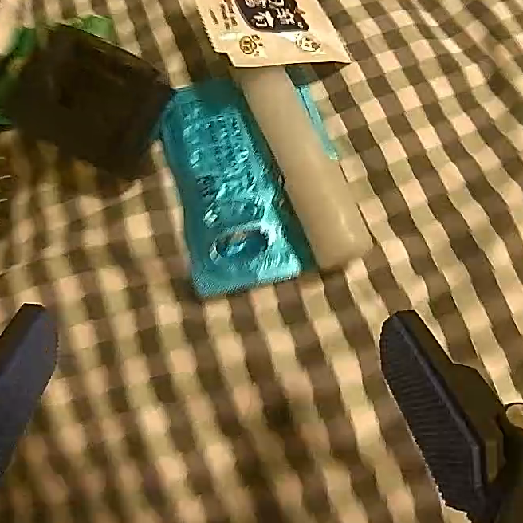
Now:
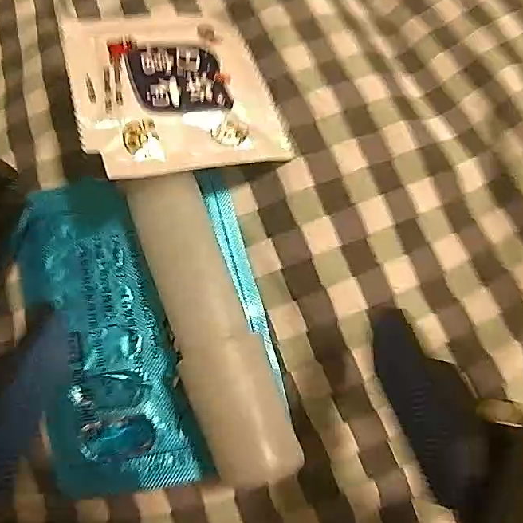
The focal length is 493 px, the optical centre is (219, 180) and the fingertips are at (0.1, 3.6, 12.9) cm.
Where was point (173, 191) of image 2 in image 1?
[274, 80]
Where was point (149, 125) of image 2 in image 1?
[256, 38]
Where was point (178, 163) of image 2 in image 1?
[277, 60]
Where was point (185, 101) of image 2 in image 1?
[277, 24]
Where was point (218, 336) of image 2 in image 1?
[310, 164]
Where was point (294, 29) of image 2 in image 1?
out of view
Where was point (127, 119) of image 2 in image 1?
[241, 34]
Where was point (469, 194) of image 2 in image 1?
[475, 87]
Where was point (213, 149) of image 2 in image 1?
[298, 53]
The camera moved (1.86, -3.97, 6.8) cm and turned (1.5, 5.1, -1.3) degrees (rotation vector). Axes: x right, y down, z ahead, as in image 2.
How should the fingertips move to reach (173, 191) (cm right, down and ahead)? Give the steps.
Match in image 1: (274, 80)
Lens distortion: small
Without the rotation = (274, 80) rotated by (-1.5, -5.1, 1.3) degrees = (232, 95)
Parallax in y = 95 - 191 = -96 px
Pixels from centre = 95 - 180 = -85 px
Depth = (focal length * move down - pixels from centre * move ahead) / parallax = (493 * (-3.97) - (-85) * 6.8) / (-96) = (-1957.21 - (-578)) / (-96) = -1379.21 / (-96) = 14.4 cm
Right of the camera = (x - centre x) * depth / focal length = (173 - 219) * 14.4 / 493 = -1.3 cm
Down from the camera = (y - centre y) * depth / focal length = (191 - 180) * 14.4 / 493 = 0.3 cm
Offset = (right, down, depth) - fingertips = (-1.3, 0.3, 14.4) - (0.1, 3.6, 12.9) = (-1.4, -3.3, 1.5) cm
Would closing now pinch that exact spot? no
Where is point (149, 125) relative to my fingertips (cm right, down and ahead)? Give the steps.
Match in image 1: (256, 38)
Lens distortion: too large to triangulate
Depth by eye ≈ 13.8 cm
Right of the camera = (x - centre x) * depth / focal length = (149 - 219) * 13.8 / 493 = -2.0 cm
Down from the camera = (y - centre y) * depth / focal length = (125 - 180) * 13.8 / 493 = -1.5 cm
Offset = (right, down, depth) - fingertips = (-2.0, -1.5, 13.8) - (0.1, 3.6, 12.9) = (-2.1, -5.1, 0.9) cm
Would closing now pinch that exact spot? no
